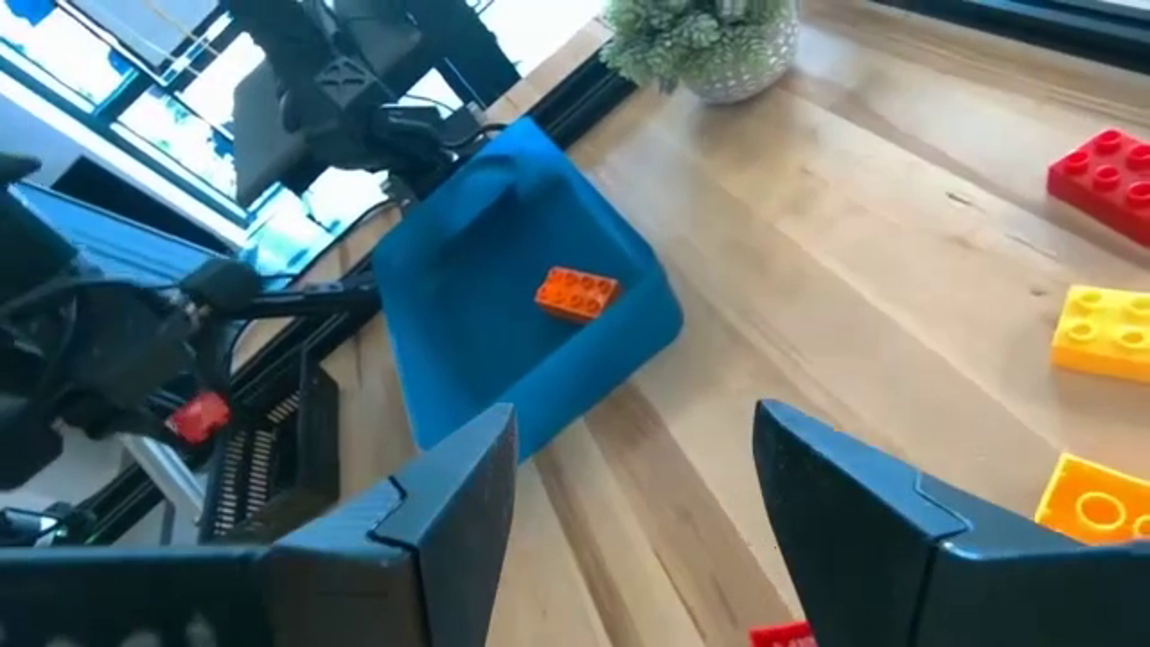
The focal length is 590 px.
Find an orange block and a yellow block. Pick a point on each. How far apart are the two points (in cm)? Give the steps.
Orange block: pixel (577, 293), depth ≈ 42.3 cm
Yellow block: pixel (1100, 344), depth ≈ 24.1 cm
Difference across the image ≈ 22.4 cm
Depth difference = 42.3 - 24.1 = 18.2 cm
Straight-line distance = sqrt(difference across the image^2 + depth difference^2) = sqrt(22.4^2 + 18.2^2) = 28.9 cm
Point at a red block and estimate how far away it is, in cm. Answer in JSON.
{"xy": [1100, 178], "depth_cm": 27.4}
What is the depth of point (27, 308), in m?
0.317
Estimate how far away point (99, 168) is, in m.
2.797
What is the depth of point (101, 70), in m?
2.649
